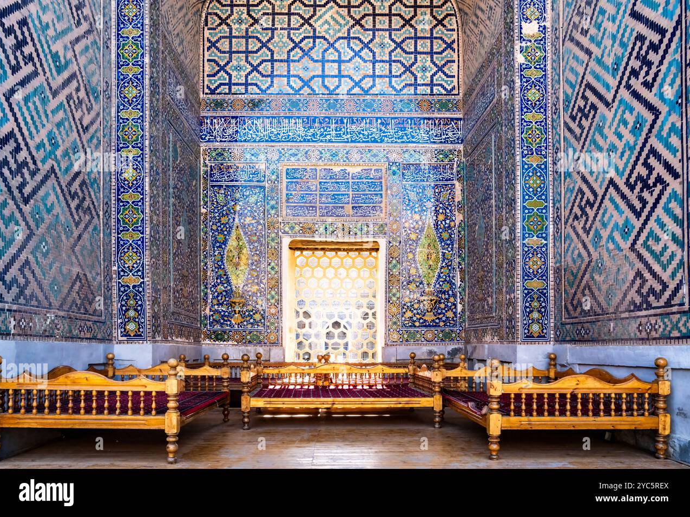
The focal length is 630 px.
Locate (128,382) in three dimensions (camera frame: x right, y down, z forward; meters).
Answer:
(-1.39, 0.80, 4.06)

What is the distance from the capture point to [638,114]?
4540 mm

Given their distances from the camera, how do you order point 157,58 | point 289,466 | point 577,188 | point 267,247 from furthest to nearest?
1. point 267,247
2. point 157,58
3. point 577,188
4. point 289,466

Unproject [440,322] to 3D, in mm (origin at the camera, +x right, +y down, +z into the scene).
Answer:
(1281, 863, 8503)

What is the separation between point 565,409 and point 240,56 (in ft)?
21.7

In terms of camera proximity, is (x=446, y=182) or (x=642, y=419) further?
(x=446, y=182)

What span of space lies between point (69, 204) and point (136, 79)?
1.77 m

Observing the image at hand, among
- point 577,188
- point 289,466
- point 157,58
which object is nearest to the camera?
point 289,466

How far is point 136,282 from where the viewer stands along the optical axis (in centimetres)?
621

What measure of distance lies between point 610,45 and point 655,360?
8.20ft

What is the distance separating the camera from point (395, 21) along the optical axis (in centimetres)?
895

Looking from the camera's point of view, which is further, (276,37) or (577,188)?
(276,37)

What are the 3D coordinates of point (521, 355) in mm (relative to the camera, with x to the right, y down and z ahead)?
(1712, 938, 6136)

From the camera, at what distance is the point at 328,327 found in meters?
8.87

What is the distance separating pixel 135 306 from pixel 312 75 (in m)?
4.29

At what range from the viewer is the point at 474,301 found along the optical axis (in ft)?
26.2

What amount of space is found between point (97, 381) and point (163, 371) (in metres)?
1.76

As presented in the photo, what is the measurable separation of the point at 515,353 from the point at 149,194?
395cm

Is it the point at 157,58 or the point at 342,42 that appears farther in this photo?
the point at 342,42

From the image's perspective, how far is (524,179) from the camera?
6.25 m

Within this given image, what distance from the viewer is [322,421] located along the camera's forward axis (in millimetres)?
6085

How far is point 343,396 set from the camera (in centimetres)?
545

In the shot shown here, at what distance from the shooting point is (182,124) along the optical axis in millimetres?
7687
